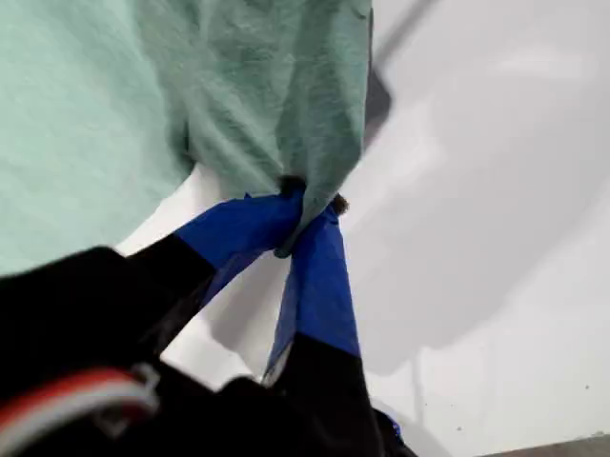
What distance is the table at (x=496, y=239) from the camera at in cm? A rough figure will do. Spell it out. twenty-one centimetres
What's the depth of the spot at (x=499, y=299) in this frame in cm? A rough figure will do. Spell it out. twenty-three centimetres
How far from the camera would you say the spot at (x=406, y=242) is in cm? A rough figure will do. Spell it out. twenty-three centimetres
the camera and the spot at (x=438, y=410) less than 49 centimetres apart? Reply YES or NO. YES
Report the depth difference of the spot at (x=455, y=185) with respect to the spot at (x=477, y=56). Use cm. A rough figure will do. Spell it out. three centimetres
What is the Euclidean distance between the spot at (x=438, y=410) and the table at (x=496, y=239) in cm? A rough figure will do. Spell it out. twelve centimetres
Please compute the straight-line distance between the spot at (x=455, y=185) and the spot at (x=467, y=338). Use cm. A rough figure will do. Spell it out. nine centimetres
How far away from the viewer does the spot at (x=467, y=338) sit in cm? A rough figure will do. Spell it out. twenty-four centimetres
